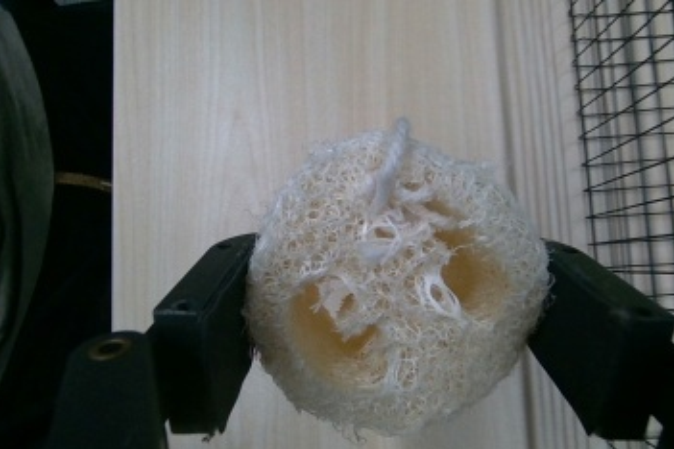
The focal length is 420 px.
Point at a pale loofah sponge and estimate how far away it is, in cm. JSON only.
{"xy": [398, 273], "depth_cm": 6.9}
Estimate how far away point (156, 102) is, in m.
0.228
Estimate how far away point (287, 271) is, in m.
0.069
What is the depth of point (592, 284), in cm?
7.0
